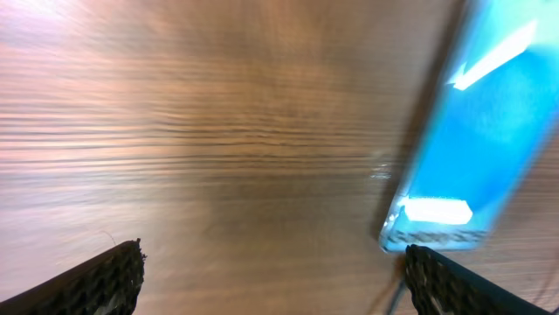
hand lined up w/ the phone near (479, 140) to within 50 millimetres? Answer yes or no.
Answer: no
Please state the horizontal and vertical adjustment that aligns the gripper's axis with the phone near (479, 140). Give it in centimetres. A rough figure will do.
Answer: 9 centimetres right, 2 centimetres up
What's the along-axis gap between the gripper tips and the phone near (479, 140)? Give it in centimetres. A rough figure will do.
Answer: 5 centimetres
